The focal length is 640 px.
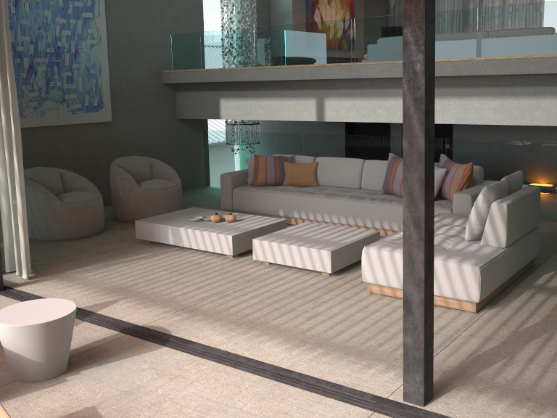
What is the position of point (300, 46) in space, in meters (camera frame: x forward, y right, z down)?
(8.65, 0.30, -2.22)

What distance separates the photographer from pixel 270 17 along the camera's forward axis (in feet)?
39.6

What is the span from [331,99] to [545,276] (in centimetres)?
403

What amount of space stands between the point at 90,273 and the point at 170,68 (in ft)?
16.5

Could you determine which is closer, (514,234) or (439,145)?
(514,234)

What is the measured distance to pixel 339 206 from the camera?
736 centimetres

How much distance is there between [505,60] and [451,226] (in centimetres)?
226

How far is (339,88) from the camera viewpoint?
8.50m

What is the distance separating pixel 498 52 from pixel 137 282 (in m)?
4.61

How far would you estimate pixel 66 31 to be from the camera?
8.69 meters

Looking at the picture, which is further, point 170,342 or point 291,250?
point 291,250

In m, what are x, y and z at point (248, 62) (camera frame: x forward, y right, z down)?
(9.25, -0.44, -2.14)

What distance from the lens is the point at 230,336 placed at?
4513mm

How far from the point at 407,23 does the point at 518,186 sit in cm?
300

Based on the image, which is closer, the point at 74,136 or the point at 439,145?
the point at 439,145

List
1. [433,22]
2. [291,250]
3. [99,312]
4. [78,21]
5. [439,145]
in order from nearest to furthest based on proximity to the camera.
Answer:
[433,22] < [99,312] < [291,250] < [439,145] < [78,21]

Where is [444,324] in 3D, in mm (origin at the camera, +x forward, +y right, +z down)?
(4580, 1184, 819)

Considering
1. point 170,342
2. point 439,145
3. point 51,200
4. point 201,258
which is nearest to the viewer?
point 170,342

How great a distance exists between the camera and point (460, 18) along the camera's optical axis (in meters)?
7.22

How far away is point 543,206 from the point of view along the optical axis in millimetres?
7611

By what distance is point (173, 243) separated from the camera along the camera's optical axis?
22.7 ft

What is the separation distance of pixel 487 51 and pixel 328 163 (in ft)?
7.87

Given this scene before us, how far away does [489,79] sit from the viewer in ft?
23.7
